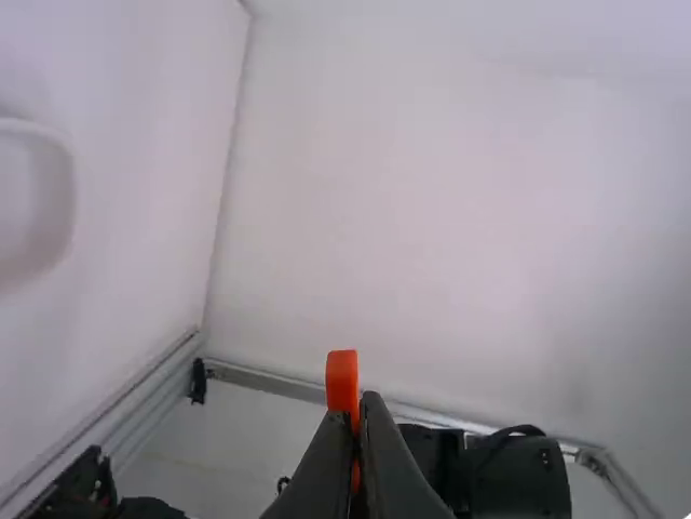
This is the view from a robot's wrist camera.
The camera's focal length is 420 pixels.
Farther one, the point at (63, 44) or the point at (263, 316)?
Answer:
My answer is the point at (263, 316).
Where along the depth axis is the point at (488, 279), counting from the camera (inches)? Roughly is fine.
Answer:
About 37 inches from the camera.
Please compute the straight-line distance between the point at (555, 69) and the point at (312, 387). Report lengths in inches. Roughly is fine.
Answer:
~34 inches
